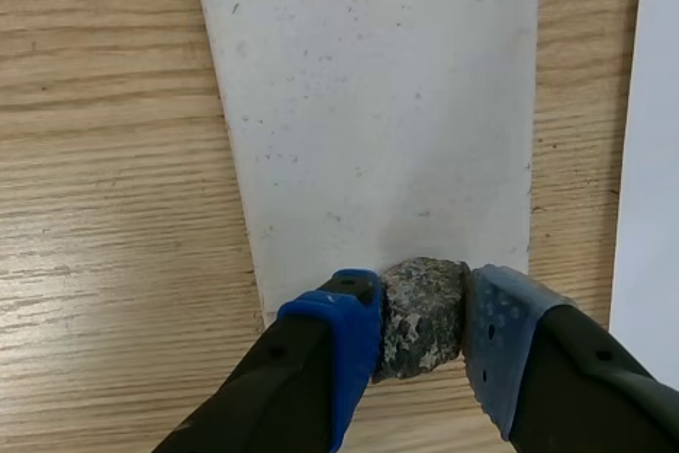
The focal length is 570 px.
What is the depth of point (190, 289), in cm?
13.8
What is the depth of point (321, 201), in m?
0.116
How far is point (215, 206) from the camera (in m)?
0.129
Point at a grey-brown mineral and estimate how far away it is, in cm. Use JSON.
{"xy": [422, 314], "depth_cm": 13.8}
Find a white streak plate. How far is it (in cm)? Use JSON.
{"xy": [376, 108], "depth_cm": 10.8}
